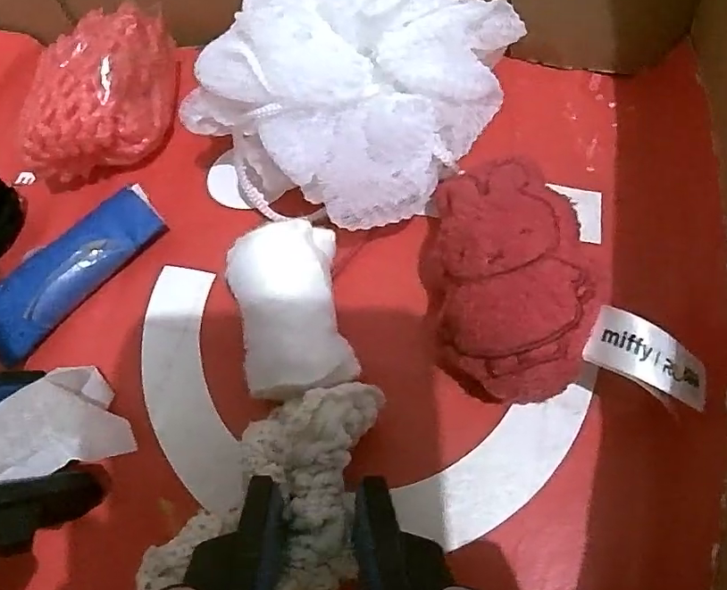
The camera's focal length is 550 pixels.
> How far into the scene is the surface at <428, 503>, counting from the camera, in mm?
Approximately 132 mm.
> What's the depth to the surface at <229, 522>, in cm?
Approximately 12 cm.
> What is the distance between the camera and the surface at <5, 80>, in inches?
Approximately 9 in.
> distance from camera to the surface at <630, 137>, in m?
Approximately 0.18 m.
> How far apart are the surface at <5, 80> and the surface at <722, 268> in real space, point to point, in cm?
Approximately 32 cm.
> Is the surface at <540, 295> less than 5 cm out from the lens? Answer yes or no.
No.
